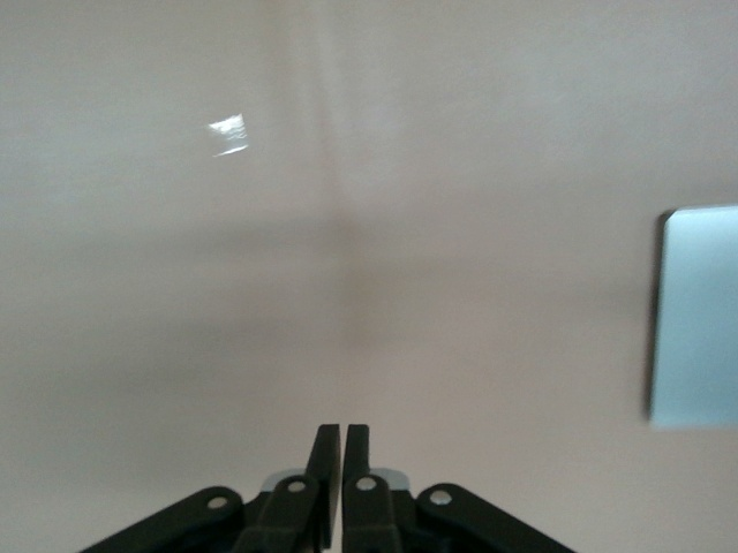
**Give me the range from the camera to pixel [558, 239]. Measure in millimeters. Roughly is fine. Number only.**
400

**Tell me the distance from the viewpoint to the brown table cover at [381, 265]. Measure in millimeters. Roughly is fine. Number only.**
421

**Estimate depth: the closed laptop at [697, 317]. Measure in millimeters. Roughly is fine. Number only.**
404

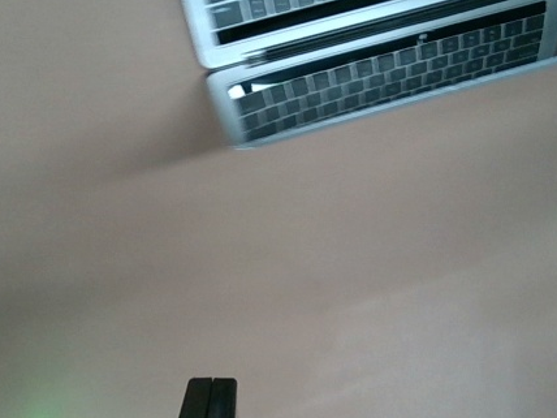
**Give me the range from the camera to pixel [54, 281]. Measure in millimeters. Roughly is fine. Number only.**
450

**Tell me the distance from the viewpoint to pixel [60, 69]. Measure in millimeters. Roughly is fine. Number only.**
382

**Estimate depth: pixel [502, 47]. Measure in millimeters. Roughly is fine. Number only.**
422

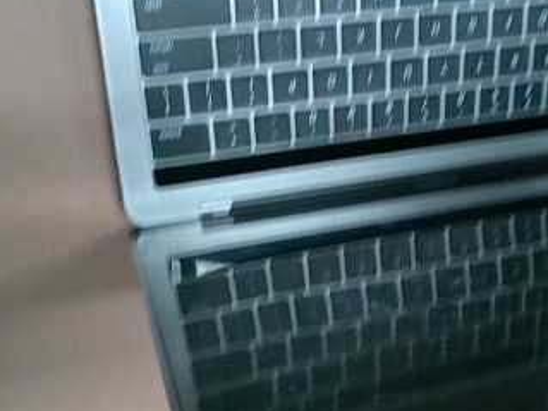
**Give me the range from the camera to the laptop at [407, 49]. Measure in millimeters. Roughly is fine. Number only.**
313

**Tell me the distance from the viewpoint to pixel [126, 124]. Measure in millimeters. Roughly is fine. Number only.**
288

**Estimate depth: pixel [30, 18]. Measure in millimeters. Roughly is fine. Number only.**
267

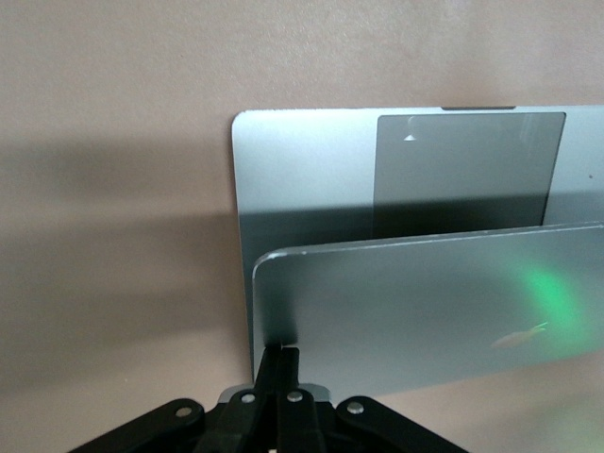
**Give me the range from the camera to the lid at [425, 302]. Measure in millimeters. Roughly is fine. Number only.**
173

**Tell me the distance from the viewpoint to pixel [498, 192]. Measure in millimeters. Roughly is fine. Number only.**
253

**Estimate depth: pixel [184, 359]. Measure in millimeters. Roughly is fine. Number only.**
245

